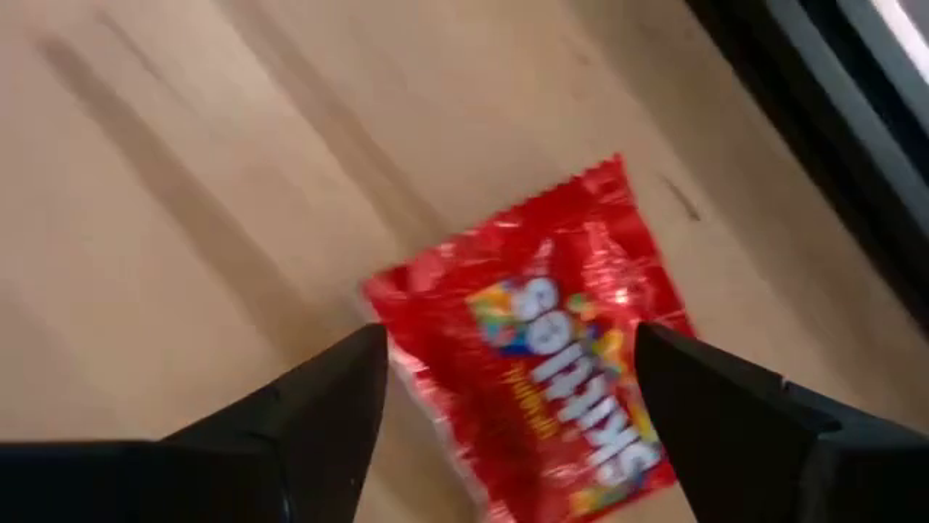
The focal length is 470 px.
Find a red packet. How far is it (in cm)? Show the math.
Position in the image: (511, 310)
Endpoints: (432, 415), (681, 303)
Span in the image = sqrt((681 - 432)^2 + (415 - 303)^2) = 273 px
Physical span ≈ 7.0 cm
Depth = focal length * physical span / span in the image = 470 * 7.0 / 273 = 12.1 cm
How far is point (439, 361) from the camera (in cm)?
11.6
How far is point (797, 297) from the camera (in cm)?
12.6
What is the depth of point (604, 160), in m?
0.123
